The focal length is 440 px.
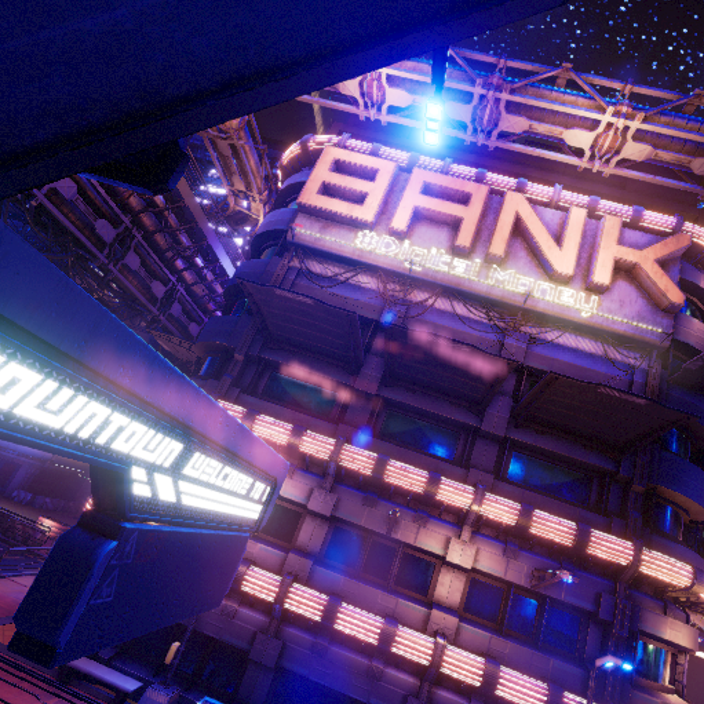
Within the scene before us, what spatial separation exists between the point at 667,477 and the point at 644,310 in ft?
20.3

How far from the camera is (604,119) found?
54.3 feet

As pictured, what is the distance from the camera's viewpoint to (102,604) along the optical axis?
2.61 meters

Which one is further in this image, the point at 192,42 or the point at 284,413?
the point at 284,413

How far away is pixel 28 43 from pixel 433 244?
666 inches

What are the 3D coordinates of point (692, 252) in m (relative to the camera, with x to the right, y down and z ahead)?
(14.78, -4.28, 18.44)

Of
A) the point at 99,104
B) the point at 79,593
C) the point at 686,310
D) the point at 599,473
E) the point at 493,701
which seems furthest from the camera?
the point at 686,310

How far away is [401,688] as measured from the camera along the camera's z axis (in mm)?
12953

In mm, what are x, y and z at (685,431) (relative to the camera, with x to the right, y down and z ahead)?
(12981, 3120, 16273)

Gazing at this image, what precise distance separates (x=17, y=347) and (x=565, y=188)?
2536 centimetres

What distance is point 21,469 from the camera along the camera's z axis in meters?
37.7

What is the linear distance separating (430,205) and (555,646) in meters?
16.6

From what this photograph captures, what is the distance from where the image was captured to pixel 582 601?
1346 centimetres

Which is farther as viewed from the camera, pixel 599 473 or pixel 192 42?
pixel 599 473

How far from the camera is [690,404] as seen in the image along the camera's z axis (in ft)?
52.4

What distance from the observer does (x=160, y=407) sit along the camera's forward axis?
261 centimetres

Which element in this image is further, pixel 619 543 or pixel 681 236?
pixel 681 236

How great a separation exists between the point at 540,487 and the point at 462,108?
15514 millimetres

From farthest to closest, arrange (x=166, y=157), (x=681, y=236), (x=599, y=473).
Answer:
(x=681, y=236) → (x=599, y=473) → (x=166, y=157)

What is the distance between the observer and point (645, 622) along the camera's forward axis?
13.1 metres

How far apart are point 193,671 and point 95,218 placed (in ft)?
60.8

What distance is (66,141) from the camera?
2700 millimetres

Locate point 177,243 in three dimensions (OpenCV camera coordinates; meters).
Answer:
(-9.60, -5.96, 25.30)
